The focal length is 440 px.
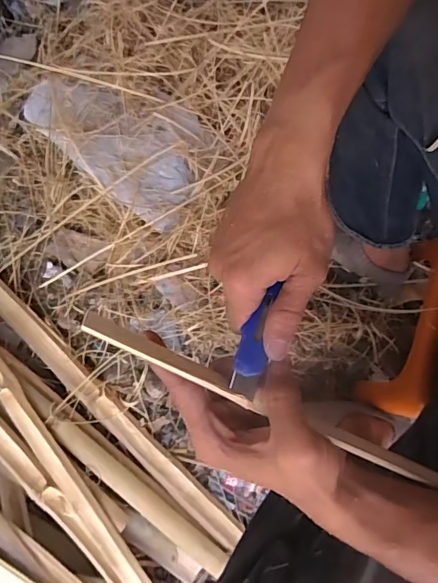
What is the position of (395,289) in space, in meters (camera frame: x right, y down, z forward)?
(0.316, -0.004, 0.774)

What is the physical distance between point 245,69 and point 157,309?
0.442 meters

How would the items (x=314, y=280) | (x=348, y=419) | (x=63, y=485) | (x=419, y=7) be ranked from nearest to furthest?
(x=314, y=280) < (x=419, y=7) < (x=348, y=419) < (x=63, y=485)

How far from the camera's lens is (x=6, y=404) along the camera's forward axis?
0.746m

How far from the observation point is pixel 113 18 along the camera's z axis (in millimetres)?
792

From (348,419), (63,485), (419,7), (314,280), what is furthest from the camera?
(63,485)

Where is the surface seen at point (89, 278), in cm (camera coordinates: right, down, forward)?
(-23.5, -2.6, 82.8)

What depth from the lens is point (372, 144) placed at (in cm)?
47.3

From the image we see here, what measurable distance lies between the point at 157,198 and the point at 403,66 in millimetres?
469

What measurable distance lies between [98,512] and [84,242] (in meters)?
0.455

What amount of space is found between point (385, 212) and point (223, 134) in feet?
1.030

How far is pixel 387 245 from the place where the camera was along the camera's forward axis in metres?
0.652

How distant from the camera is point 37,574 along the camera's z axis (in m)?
0.701

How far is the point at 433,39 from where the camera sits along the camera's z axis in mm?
333

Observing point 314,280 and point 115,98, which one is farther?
point 115,98

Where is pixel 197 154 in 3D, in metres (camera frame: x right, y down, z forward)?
(-0.037, -0.238, 0.758)

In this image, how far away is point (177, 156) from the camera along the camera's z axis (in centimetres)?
75.2

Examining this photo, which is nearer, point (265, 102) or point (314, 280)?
point (314, 280)

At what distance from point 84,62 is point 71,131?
0.131m

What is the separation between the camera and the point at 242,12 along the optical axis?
2.456 feet

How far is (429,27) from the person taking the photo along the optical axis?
0.329 metres

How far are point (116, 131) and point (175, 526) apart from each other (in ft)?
2.175

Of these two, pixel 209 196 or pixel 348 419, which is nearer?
pixel 348 419
